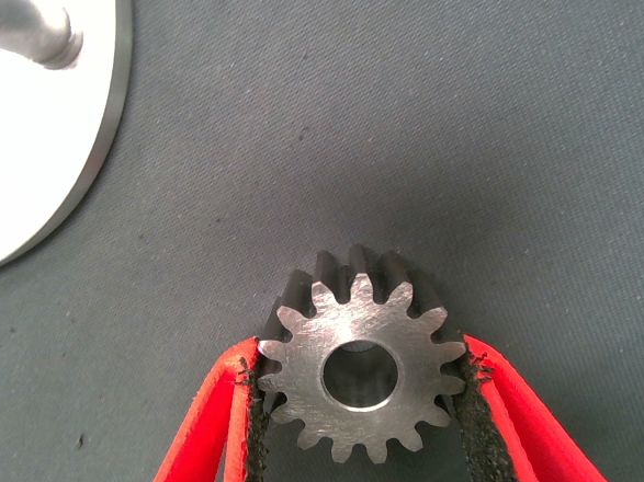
- Depth of the point at (552, 126) from the viewer, in inches?
- 3.9 inches
- Along the viewing direction, how far away is the point at (633, 234), in inches?
- 4.0 inches
- Estimate the distance that separates the point at (404, 321) and the point at (384, 159). Give it in inches.
- 1.6 inches
- Distance of the point at (336, 87) from the lens, in inches?
- 3.9 inches
- Say the depth of the point at (572, 4). Give it in inches.
- 3.7 inches
